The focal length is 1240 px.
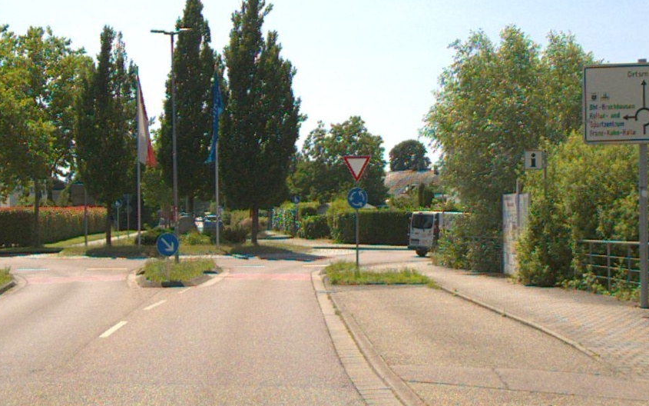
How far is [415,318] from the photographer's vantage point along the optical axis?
2085cm

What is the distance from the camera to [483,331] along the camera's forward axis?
1792cm

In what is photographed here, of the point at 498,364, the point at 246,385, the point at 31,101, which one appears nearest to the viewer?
the point at 246,385

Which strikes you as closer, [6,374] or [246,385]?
[246,385]

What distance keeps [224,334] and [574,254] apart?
38.7ft

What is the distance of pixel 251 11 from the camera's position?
5796 centimetres

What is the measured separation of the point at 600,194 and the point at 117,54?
3559 cm

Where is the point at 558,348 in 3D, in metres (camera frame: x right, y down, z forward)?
(2.89, 1.72, 15.55)

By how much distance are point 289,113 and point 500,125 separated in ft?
78.8

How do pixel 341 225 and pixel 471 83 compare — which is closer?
pixel 471 83

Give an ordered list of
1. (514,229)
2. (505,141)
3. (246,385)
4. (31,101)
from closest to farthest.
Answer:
(246,385) → (514,229) → (505,141) → (31,101)

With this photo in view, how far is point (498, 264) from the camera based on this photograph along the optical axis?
122 ft

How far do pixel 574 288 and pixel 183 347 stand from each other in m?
13.2

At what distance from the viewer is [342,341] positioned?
1708 centimetres

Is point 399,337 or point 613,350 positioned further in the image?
point 399,337

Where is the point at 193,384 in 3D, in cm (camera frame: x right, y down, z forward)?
(-126, 167, 1188)

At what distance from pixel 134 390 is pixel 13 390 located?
1.11 meters

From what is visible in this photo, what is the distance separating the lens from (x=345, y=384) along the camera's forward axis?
12.3m

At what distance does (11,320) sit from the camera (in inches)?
847

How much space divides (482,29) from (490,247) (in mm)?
6112

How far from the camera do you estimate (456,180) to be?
131 ft

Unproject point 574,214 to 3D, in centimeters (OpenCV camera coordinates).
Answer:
(533, 25, 2701)

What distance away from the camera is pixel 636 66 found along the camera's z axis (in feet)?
66.2
